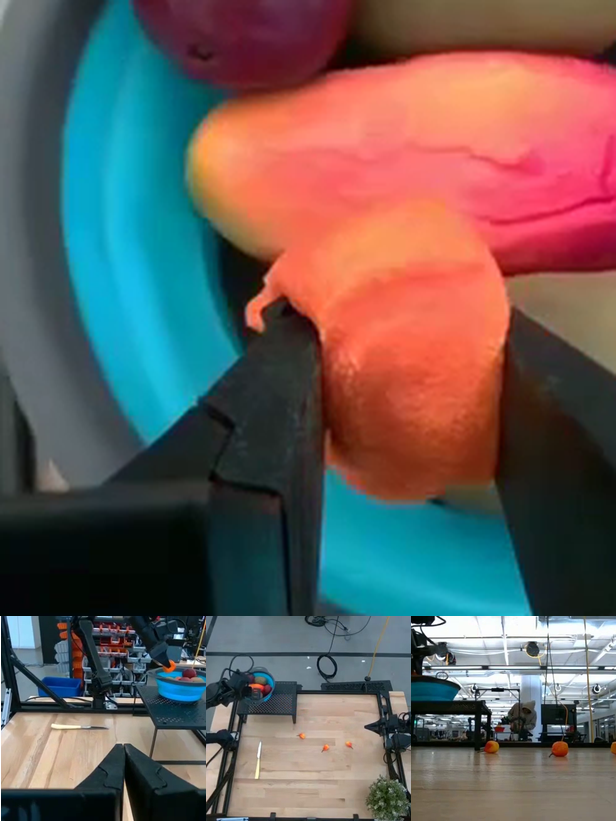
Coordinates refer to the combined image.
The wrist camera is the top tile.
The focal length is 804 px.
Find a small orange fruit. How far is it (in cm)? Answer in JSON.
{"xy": [397, 362], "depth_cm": 9.2}
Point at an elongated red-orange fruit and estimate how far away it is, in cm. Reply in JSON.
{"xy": [451, 159], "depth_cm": 16.2}
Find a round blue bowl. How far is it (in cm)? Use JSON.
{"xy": [104, 117], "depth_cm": 16.4}
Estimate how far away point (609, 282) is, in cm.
14.5
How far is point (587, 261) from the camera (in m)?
0.162
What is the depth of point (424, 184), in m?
0.162
